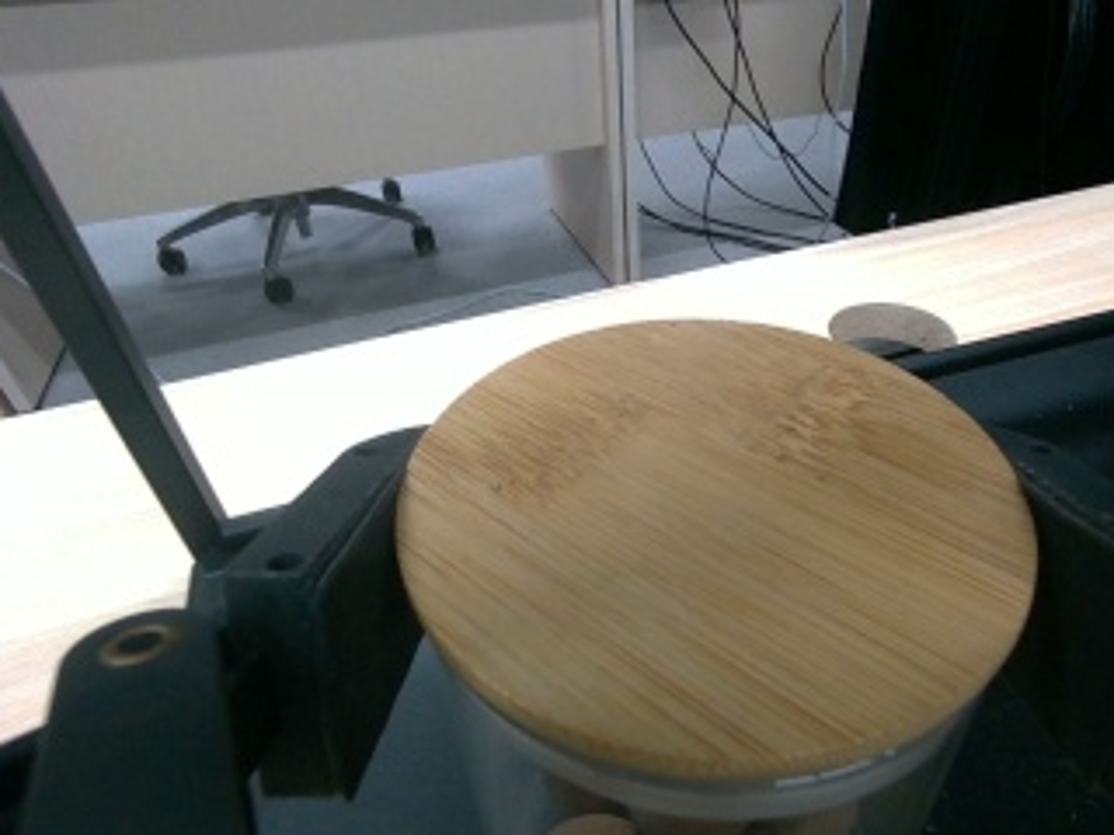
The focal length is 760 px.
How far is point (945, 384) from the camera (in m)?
0.251
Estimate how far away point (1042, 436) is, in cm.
22.8
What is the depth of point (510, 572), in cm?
6.3
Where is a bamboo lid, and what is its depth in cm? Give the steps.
Pixel: (718, 523)
Opposite edges: (402, 549), (1032, 549)
Size in pixels = 1032 − 402 = 630 px
Real size ≈ 5.6 cm
Depth = focal length × real size / size in pixels = 760 × 5.6 / 630 = 6.8 cm
